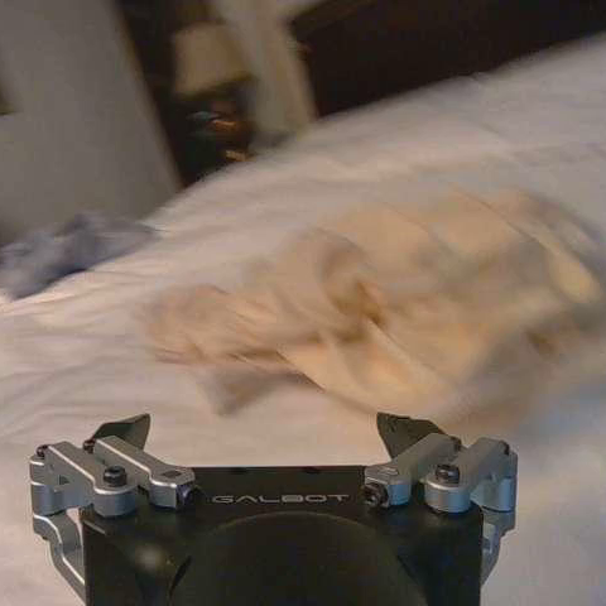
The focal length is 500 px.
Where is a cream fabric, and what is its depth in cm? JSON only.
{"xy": [436, 308], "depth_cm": 34.5}
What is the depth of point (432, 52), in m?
1.944
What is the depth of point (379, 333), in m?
0.366
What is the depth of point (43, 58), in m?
3.476
